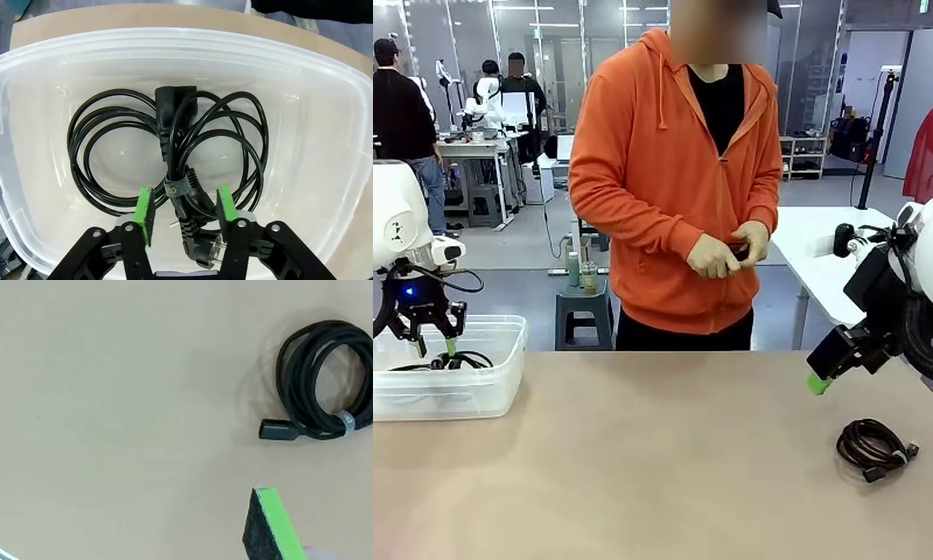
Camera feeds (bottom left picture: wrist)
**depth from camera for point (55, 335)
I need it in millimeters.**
368 mm

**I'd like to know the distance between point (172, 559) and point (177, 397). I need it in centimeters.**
14.4 cm

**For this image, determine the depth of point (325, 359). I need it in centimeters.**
40.4 cm

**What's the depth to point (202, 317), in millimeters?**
385 mm

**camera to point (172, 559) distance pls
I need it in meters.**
0.398 m

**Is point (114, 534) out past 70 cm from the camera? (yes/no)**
no

